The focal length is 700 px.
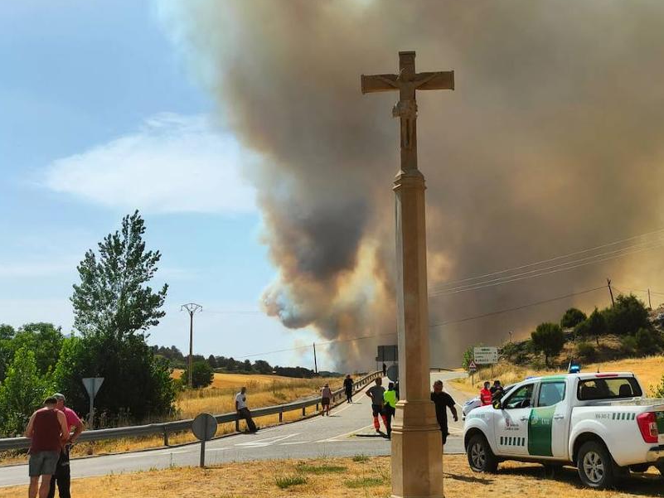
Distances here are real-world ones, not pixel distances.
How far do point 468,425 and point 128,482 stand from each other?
6.43 m

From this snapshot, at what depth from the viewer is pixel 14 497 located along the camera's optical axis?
11.7 meters

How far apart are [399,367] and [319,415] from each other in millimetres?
28796

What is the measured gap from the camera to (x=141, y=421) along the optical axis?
3527cm

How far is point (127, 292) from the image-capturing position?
123ft

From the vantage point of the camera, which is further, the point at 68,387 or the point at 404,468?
the point at 68,387

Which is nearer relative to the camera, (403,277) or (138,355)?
(403,277)

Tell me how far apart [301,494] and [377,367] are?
213ft

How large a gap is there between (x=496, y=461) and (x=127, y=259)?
29.4 m

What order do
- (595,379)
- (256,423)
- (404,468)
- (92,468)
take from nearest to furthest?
(404,468) → (595,379) → (92,468) → (256,423)

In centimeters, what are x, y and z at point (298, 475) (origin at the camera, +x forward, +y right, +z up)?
(1250, -60, -406)

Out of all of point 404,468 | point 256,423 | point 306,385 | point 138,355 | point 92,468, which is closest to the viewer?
point 404,468

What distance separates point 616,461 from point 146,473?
29.1 ft

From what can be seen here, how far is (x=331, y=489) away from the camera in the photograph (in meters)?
11.0

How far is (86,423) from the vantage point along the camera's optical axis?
3197cm

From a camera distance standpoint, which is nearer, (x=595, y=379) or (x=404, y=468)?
(x=404, y=468)

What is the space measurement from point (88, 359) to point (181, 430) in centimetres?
1300

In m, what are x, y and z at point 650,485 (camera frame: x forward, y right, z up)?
(10.86, 5.10, -3.80)

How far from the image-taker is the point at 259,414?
28.7m

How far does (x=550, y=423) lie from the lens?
1163 cm

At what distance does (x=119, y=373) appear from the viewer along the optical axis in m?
35.7

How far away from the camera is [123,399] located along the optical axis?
35553 mm

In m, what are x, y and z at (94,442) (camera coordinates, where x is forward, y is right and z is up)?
(23.27, -7.77, -6.35)
